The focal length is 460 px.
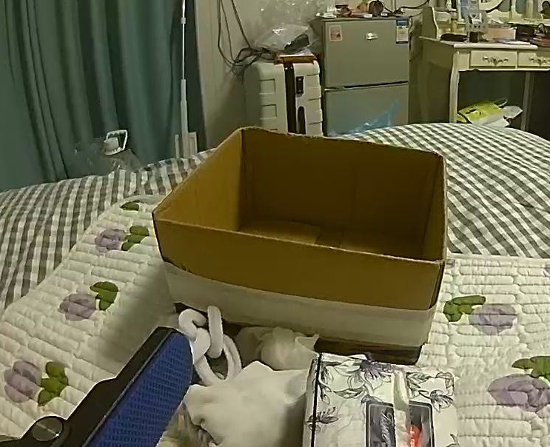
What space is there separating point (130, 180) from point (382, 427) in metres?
0.533

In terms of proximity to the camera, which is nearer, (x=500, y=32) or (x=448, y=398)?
(x=448, y=398)

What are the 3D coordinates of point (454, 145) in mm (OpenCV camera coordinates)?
(281, -124, 673)

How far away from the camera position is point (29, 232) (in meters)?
0.531

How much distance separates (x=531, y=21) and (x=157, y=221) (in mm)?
2343

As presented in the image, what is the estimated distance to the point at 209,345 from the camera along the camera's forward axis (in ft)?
1.016

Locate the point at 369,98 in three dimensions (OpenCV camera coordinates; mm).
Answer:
(395, -543, 1895)

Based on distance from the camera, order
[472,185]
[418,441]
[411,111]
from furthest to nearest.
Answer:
[411,111]
[472,185]
[418,441]

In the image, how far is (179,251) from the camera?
34.2 centimetres

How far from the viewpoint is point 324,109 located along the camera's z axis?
1897 mm

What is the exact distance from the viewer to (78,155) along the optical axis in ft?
6.790

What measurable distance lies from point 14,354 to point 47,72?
199.8cm

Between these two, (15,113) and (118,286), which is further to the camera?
(15,113)

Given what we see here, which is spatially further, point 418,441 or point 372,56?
point 372,56

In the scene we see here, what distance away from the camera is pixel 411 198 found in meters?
0.457

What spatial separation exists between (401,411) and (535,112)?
100.06 inches

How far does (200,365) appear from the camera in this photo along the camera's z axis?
307 mm

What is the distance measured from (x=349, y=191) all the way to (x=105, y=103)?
1.962 meters

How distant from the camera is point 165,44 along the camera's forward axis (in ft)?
6.795

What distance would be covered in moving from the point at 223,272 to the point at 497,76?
2340mm

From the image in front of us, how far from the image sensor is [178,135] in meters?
2.126

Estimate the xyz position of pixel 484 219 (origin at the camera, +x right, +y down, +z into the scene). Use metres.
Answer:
(0.247, -0.003, 0.503)

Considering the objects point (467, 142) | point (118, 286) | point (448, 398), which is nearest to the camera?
point (448, 398)
